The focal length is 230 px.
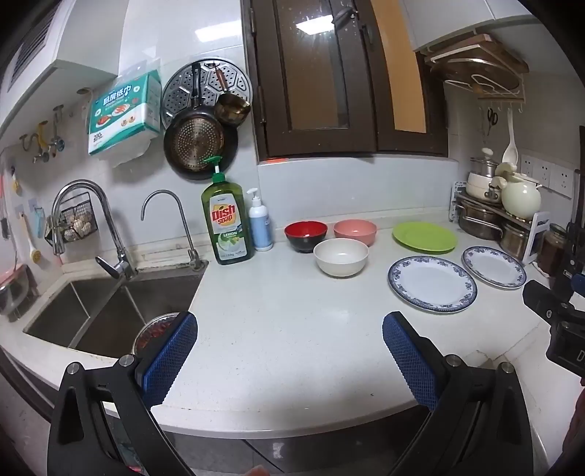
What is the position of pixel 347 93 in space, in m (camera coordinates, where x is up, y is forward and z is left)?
(0.445, 0.521, -0.165)

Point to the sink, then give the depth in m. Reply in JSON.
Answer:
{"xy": [109, 311], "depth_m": 0.479}

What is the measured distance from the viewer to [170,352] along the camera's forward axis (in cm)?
7.7

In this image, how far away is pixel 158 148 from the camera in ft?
1.806

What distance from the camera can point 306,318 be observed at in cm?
39.3

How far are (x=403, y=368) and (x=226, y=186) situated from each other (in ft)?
1.788

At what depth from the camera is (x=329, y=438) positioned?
8.71 inches

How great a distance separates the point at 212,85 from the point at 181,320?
0.654m

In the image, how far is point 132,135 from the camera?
0.423 metres

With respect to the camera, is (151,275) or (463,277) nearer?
(463,277)

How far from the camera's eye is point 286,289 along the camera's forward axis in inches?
19.05

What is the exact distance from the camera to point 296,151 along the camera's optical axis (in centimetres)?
64.5

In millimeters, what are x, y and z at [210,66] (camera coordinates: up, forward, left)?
(522, 455, 228)

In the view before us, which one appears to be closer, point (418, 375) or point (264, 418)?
point (418, 375)

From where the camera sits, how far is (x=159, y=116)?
48.6 centimetres

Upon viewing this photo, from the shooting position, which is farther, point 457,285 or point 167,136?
point 167,136

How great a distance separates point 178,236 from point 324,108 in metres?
0.625

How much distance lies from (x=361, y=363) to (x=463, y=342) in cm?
18.8
